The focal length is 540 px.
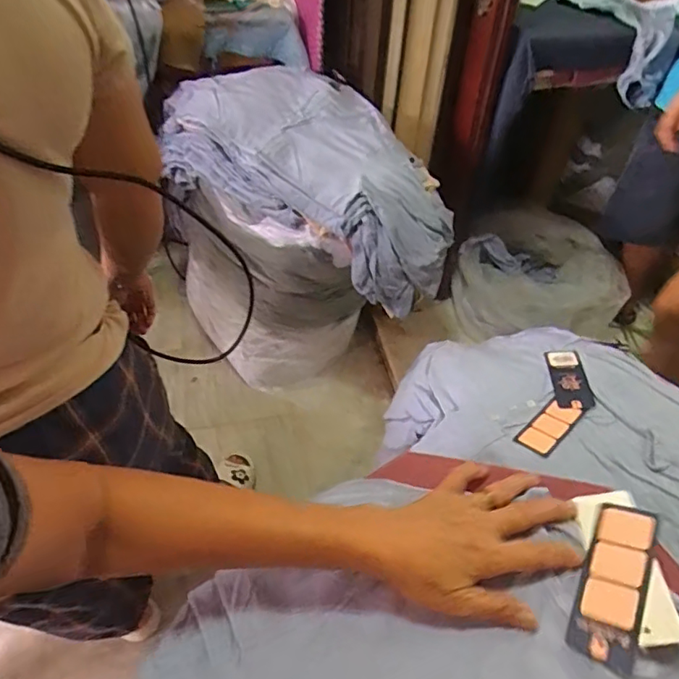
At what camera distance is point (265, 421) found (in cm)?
160.8

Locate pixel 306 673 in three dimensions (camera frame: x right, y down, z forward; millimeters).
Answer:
(-23, 235, 382)

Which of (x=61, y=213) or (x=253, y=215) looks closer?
(x=61, y=213)

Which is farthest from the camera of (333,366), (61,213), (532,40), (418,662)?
(333,366)

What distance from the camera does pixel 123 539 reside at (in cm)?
36.4

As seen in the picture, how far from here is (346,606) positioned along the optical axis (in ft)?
1.364

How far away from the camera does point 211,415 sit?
1.616m

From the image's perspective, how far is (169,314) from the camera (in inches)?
69.74

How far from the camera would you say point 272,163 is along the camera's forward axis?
1.240 meters

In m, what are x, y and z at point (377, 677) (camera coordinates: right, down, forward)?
(0.026, 0.236, 0.378)

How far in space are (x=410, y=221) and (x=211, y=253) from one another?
0.636 m

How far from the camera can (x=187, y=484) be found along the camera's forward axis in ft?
1.280

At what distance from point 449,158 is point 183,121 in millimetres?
717

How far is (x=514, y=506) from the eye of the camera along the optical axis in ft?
1.452

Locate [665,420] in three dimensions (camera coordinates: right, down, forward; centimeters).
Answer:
(39.2, 9.8, 65.3)

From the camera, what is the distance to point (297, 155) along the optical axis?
1292 mm

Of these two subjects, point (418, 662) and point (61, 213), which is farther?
point (61, 213)

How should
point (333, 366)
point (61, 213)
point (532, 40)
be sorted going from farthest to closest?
point (333, 366) → point (532, 40) → point (61, 213)

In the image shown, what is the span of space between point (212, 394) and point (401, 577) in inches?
50.89

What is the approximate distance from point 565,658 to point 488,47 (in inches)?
52.17

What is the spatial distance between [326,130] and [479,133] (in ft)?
1.480

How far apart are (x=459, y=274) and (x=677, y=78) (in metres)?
0.760

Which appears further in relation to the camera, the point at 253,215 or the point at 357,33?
the point at 357,33
